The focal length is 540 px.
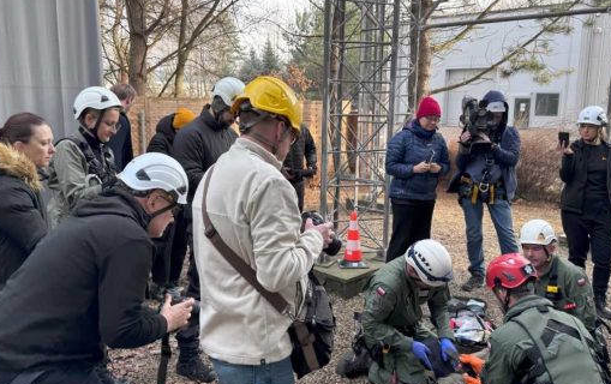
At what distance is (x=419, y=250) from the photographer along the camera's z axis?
3.52 meters

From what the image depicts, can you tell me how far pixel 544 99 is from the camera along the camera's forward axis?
23.0 m

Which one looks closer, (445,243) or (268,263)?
(268,263)

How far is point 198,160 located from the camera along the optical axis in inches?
169

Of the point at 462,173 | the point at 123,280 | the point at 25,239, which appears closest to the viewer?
the point at 123,280

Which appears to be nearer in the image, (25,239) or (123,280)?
(123,280)

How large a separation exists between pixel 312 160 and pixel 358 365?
2877 millimetres

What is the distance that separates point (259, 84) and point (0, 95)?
287 cm

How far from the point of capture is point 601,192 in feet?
16.6

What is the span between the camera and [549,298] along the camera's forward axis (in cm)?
380

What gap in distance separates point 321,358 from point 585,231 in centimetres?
400

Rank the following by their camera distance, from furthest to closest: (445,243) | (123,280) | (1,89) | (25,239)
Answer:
(445,243) → (1,89) → (25,239) → (123,280)

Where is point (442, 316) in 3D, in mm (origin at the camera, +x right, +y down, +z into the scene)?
(1012, 918, 4005)

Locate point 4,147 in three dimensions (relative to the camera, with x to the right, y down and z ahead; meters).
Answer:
(-1.44, -0.22, 2.64)

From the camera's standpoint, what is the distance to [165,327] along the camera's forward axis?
2.08m

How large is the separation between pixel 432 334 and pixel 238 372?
241 centimetres

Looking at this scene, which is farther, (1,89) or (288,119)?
(1,89)

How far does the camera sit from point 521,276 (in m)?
2.92

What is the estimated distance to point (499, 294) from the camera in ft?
9.89

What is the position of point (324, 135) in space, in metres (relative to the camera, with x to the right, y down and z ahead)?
(0.22, -0.64, 6.10)

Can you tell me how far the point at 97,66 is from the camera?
4.46 m

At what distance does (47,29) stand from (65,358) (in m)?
3.09

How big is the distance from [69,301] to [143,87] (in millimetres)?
9850
